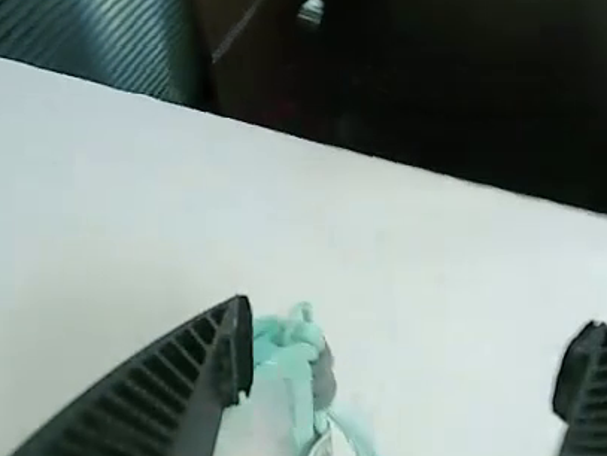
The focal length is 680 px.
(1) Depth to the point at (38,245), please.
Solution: 0.446 metres, roughly.
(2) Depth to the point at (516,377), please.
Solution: 0.394 metres, roughly.
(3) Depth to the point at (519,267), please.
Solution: 0.427 metres, roughly.
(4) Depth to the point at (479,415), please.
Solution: 0.384 metres, roughly.
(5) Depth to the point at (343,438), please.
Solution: 0.376 metres, roughly.
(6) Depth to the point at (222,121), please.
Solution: 0.496 metres, roughly.
